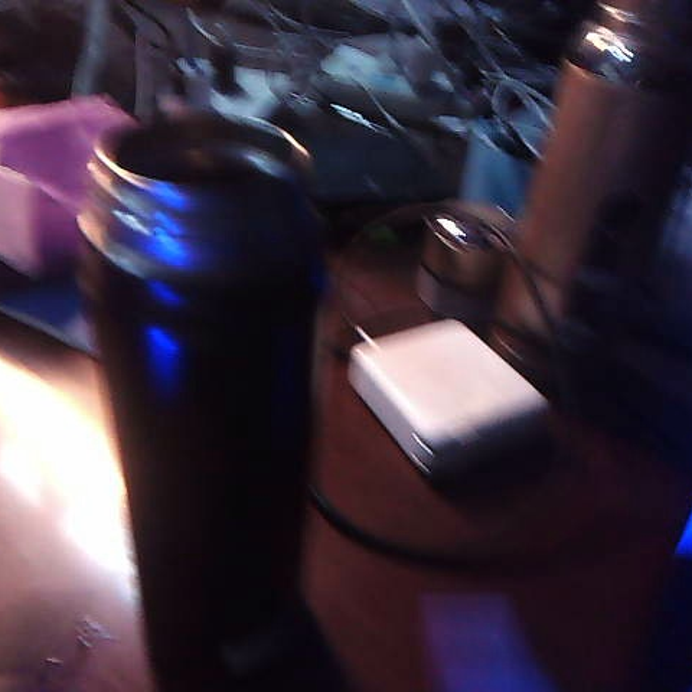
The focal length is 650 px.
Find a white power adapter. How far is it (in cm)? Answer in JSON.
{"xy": [450, 400], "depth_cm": 34.6}
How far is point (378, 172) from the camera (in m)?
0.57
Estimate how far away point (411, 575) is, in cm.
29.2
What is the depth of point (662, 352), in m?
0.44
